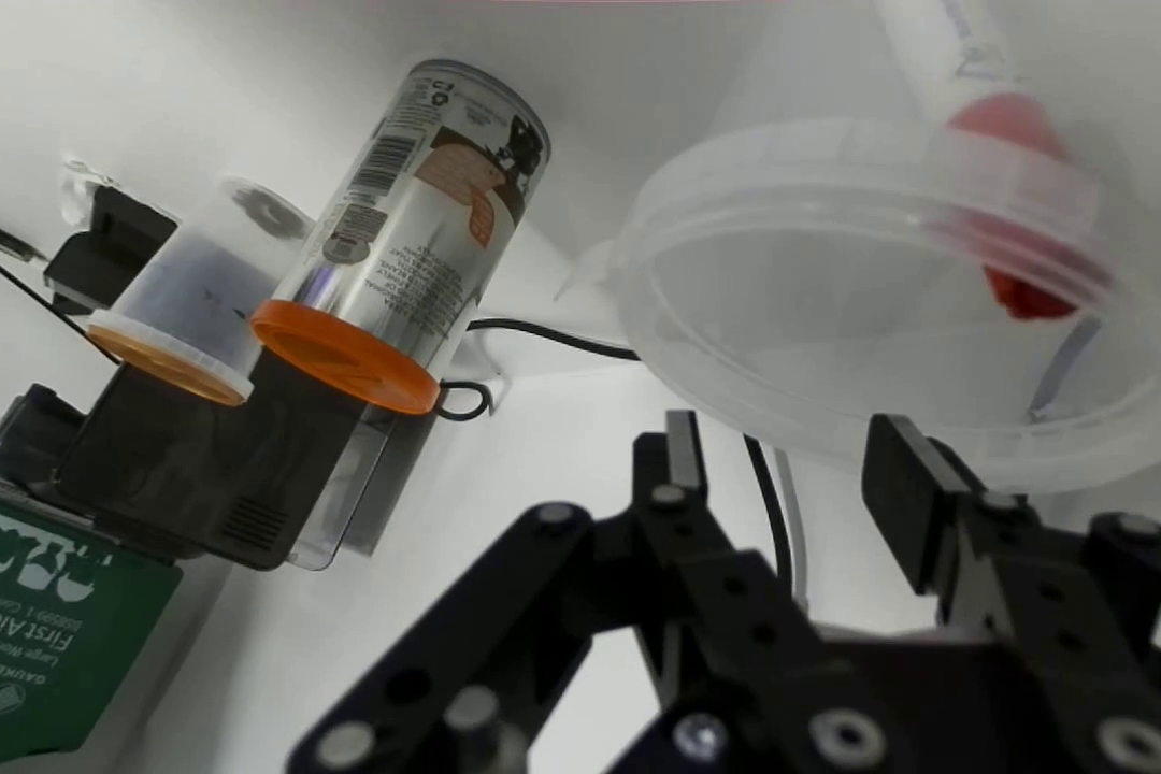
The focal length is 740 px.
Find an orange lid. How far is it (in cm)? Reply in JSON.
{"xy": [319, 342], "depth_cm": 27.6}
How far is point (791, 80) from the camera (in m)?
0.254
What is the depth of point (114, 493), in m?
0.601
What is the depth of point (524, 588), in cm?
10.4
